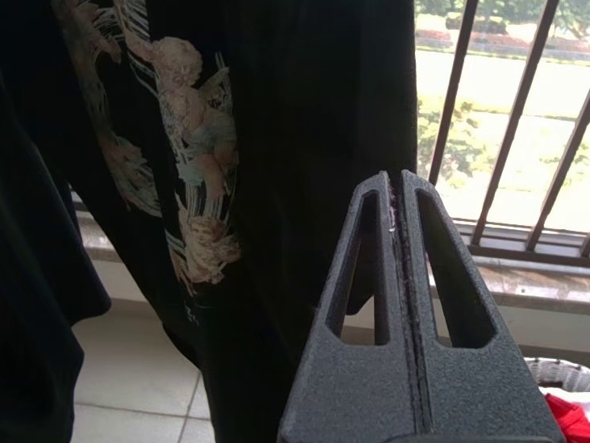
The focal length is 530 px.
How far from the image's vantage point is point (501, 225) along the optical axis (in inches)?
47.51

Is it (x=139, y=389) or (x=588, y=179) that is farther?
(x=139, y=389)

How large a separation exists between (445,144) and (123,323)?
3.164 ft

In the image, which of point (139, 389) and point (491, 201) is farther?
point (139, 389)

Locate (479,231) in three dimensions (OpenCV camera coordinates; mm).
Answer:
(422, 22, 1162)

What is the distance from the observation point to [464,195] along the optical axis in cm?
115.6

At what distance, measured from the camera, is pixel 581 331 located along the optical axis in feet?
3.980

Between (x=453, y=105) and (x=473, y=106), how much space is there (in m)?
0.051

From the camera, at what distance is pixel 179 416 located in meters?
1.283

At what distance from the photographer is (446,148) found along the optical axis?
3.513ft

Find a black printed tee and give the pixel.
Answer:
(153, 117)

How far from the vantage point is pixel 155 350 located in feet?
4.601

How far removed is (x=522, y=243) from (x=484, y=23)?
0.545 m

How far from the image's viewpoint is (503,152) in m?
1.018

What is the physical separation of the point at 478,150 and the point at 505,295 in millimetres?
349

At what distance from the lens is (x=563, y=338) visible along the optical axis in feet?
4.091

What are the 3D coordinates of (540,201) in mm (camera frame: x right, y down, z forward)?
(552, -45, 1130)
